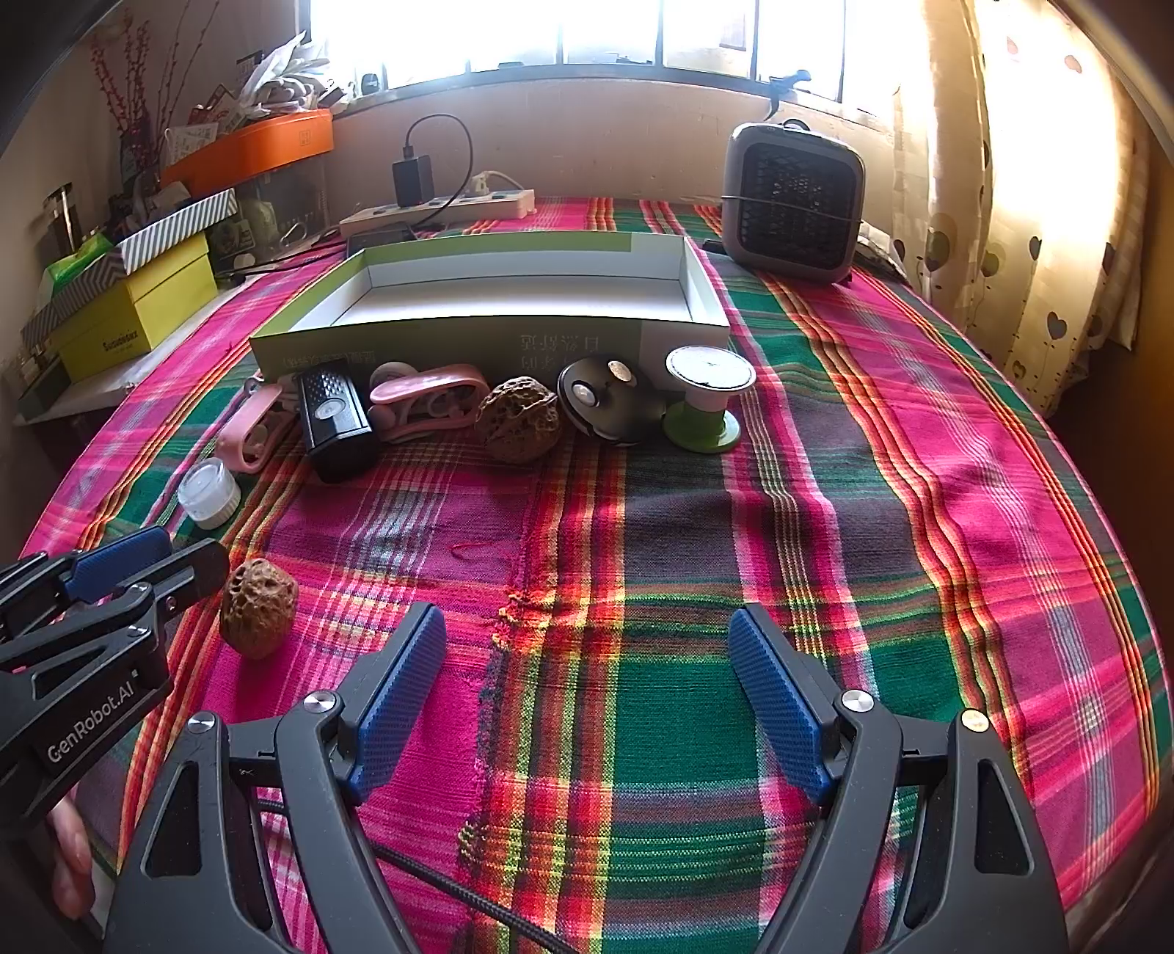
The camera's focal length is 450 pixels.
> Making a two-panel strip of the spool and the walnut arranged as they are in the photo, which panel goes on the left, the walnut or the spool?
the walnut
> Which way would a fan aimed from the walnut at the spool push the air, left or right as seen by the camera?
right
